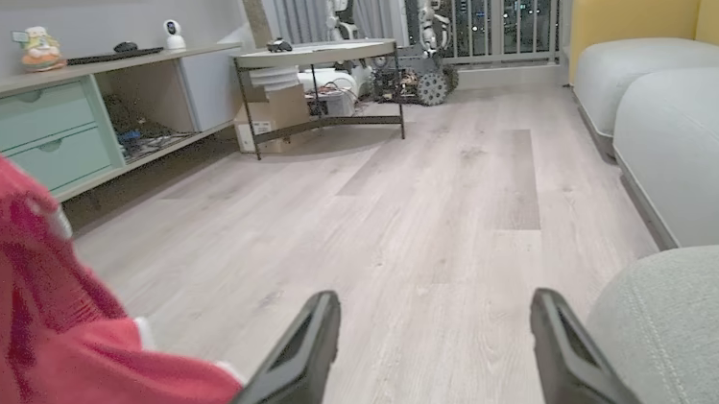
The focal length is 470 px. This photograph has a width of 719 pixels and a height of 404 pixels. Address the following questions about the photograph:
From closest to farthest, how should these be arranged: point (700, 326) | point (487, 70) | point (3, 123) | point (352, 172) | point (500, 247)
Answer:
1. point (700, 326)
2. point (500, 247)
3. point (3, 123)
4. point (352, 172)
5. point (487, 70)

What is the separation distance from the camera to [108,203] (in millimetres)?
2109

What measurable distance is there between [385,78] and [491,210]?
2288 mm

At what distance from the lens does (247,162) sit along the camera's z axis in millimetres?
2426

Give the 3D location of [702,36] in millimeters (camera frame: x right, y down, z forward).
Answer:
(1803, -882, 2329)

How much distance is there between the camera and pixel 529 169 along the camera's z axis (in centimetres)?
182.5

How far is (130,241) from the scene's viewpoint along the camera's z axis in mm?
1697

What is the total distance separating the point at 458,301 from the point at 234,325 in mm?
504

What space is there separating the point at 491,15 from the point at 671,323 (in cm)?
390.4

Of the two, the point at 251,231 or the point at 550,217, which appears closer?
the point at 550,217

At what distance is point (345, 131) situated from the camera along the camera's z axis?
9.164 feet

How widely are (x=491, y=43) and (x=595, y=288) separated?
10.897 ft

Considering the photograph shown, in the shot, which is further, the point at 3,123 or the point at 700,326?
the point at 3,123

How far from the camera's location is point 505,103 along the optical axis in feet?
9.977

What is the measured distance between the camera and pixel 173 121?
2344 mm

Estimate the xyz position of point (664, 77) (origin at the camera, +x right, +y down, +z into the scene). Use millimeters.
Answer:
(933, -386, 1368)

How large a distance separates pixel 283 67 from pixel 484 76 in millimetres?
1970

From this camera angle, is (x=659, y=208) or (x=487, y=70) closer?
(x=659, y=208)

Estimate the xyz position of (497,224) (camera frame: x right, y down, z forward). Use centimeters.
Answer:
(41.7, 6.7, 140.4)

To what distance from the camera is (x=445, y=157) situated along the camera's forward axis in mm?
2124

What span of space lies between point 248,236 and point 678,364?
1383 mm

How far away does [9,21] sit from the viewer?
1942 mm

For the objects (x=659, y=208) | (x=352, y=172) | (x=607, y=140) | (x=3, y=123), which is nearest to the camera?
(x=659, y=208)
